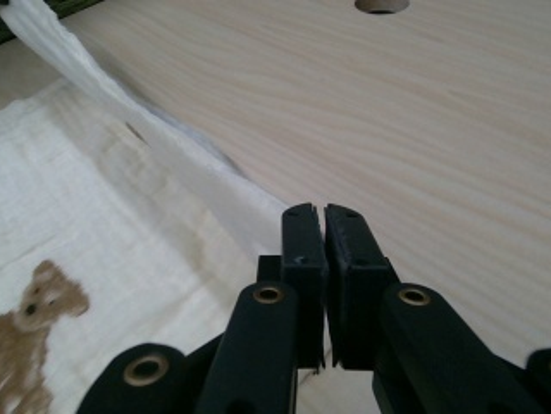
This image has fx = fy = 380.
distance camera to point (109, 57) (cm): 32.4
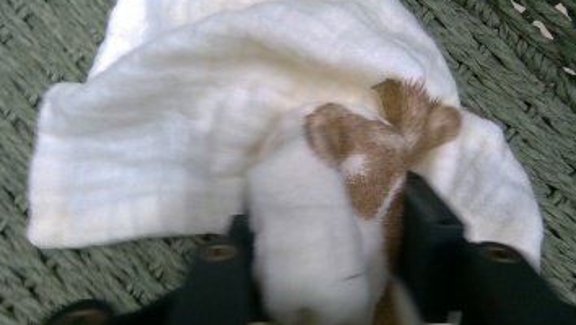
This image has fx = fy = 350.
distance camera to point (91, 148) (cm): 10.5
